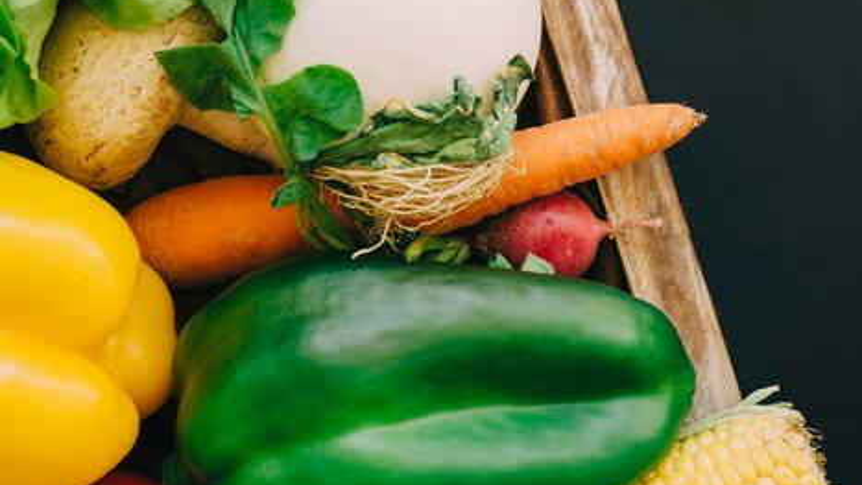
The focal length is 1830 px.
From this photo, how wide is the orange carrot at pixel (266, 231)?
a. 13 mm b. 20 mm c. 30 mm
c
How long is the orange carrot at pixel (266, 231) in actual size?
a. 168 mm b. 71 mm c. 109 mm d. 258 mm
a
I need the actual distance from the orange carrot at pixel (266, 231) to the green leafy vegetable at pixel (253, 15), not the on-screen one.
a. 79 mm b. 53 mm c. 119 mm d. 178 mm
a
